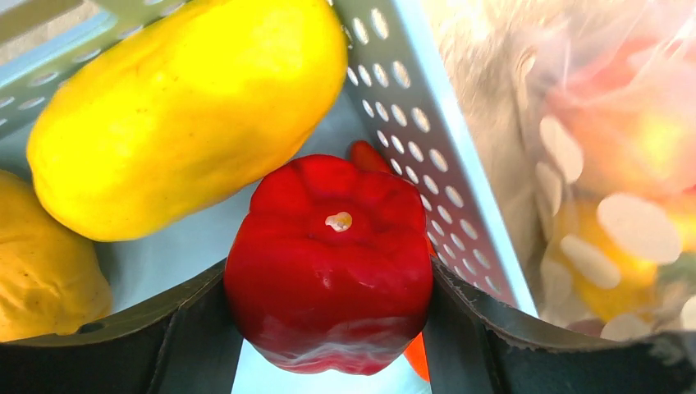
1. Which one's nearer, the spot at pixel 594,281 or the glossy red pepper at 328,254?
The glossy red pepper at 328,254, I think.
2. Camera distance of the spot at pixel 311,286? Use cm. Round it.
Maybe 9 centimetres.
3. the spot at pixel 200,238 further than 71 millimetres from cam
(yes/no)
Yes.
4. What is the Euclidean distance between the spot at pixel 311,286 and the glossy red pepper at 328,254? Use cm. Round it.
That's roughly 1 centimetre.
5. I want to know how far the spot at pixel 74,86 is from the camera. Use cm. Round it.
Close to 10 centimetres.
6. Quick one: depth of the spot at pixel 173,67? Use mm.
94 millimetres.
